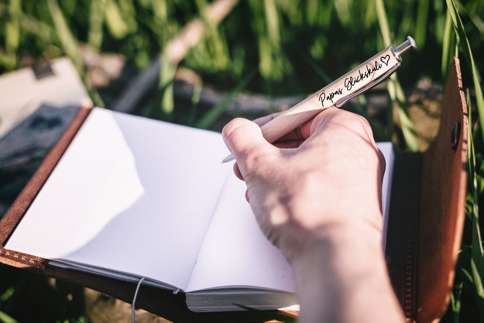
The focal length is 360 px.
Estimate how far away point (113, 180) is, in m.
0.245
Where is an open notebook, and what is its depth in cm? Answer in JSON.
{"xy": [158, 215], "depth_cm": 22.7}
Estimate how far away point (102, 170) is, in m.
0.251
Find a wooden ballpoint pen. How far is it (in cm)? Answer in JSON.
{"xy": [337, 92], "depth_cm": 21.1}
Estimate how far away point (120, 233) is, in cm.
22.0
